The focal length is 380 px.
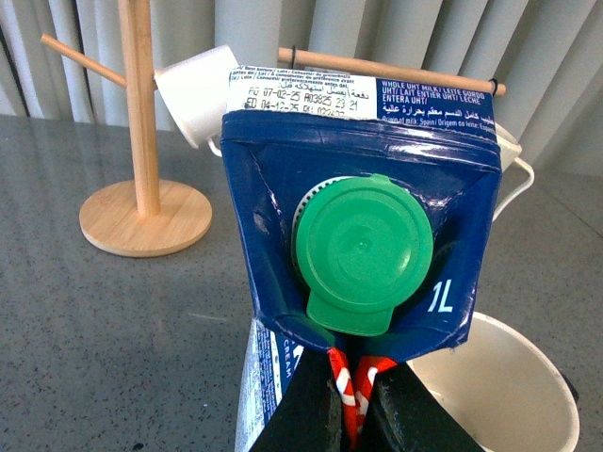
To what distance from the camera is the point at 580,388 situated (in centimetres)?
31.7

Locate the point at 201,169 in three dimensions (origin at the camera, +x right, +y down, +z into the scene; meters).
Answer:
(-0.134, -0.083, 0.502)

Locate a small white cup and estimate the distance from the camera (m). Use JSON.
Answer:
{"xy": [192, 89], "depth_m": 0.300}

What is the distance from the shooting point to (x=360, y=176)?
8.5 cm

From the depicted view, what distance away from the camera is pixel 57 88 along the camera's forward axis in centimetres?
52.2

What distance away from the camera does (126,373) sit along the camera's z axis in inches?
10.05

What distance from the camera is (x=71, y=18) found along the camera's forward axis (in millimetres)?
465

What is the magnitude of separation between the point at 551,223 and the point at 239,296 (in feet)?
1.627

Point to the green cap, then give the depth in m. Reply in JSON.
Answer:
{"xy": [363, 250], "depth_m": 0.077}

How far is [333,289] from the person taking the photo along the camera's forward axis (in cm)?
7.7

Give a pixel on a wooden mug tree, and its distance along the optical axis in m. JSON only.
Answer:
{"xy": [142, 188], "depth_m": 0.362}

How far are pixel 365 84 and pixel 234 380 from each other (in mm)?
234

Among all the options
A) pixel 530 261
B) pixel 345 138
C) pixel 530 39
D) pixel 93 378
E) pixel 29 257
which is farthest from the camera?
pixel 530 39

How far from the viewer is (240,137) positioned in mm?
85

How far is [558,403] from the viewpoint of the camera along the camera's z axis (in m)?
0.200

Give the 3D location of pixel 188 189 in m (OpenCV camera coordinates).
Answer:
(-0.130, -0.048, 0.431)

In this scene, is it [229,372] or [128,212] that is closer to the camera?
[229,372]

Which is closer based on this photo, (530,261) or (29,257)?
(29,257)

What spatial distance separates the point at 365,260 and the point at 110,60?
0.547m

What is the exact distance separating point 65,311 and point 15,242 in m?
0.103
